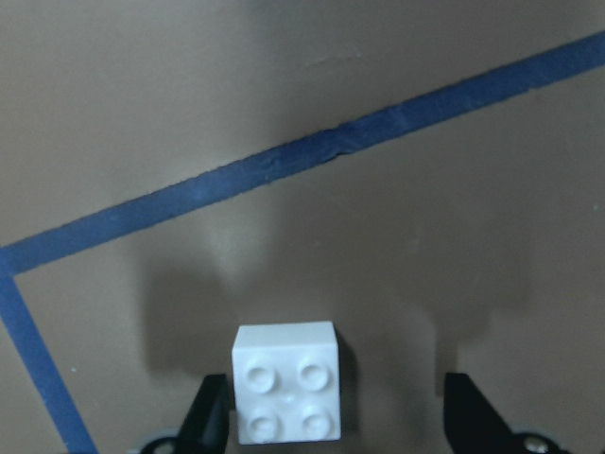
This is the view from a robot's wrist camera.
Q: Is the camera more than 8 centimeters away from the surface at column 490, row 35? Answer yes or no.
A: Yes
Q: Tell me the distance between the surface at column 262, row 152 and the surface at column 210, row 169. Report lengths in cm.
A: The distance is about 2 centimeters.
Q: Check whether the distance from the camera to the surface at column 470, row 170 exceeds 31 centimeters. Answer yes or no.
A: No
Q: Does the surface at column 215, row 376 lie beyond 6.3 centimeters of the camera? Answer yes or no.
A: Yes
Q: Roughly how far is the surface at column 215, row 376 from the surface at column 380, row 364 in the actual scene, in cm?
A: Somewhere around 6 centimeters.
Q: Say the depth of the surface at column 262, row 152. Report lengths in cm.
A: Estimated at 15 centimeters.
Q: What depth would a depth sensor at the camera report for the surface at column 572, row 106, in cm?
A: That's 14 centimeters.
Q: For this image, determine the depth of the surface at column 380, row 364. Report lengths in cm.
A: It's roughly 16 centimeters from the lens.
